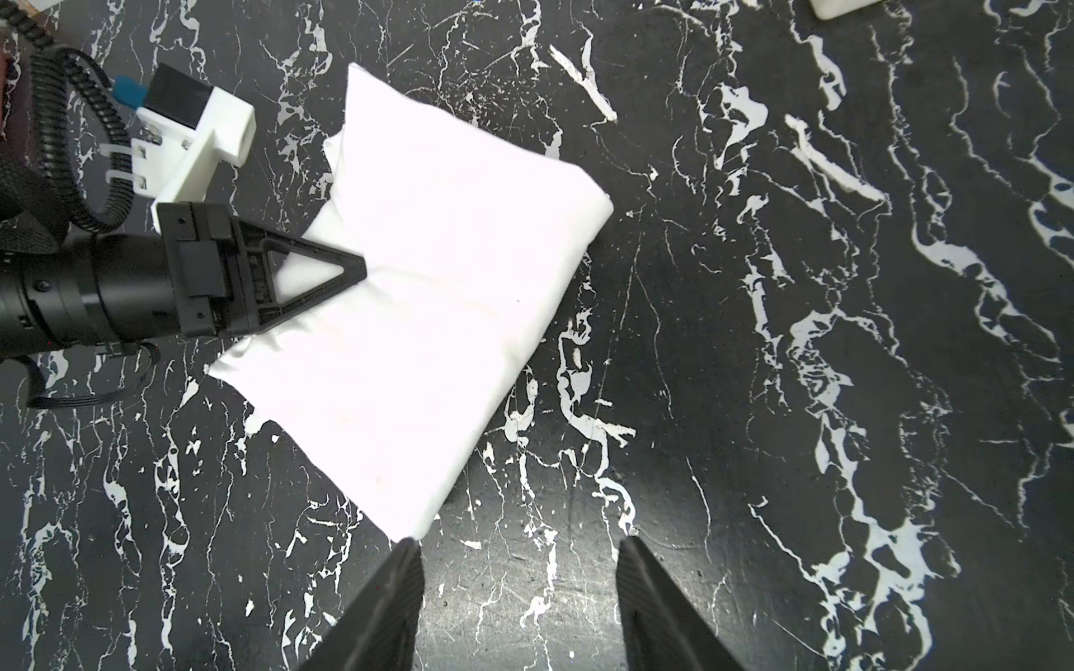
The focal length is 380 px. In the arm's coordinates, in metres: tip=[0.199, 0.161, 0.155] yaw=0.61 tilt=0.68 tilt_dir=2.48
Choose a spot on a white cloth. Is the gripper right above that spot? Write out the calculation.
White cloth: at (386, 376)
Spot straight below the gripper: (576, 472)
Error right in the image ≈ -0.129 m
Error up in the image ≈ 0.057 m
Image right, in the arm's axes = (cos(yaw), sin(yaw)) = (cos(0.61), sin(0.61)) = (0.820, 0.573)
Image up, in the arm's axes = (-sin(yaw), cos(yaw)) = (-0.573, 0.820)
Move = error right * image right + error up * image up = -0.129 * (0.820, 0.573) + 0.057 * (-0.573, 0.820) = (-0.138, -0.027) m
Target = tip + move = (0.199, 0.161) + (-0.138, -0.027) = (0.061, 0.134) m
Distance to move = sqrt((-0.138)^2 + (-0.027)^2) = 0.141 m
Lined up (within 0.02 m)? 0.141 >= 0.02, so no
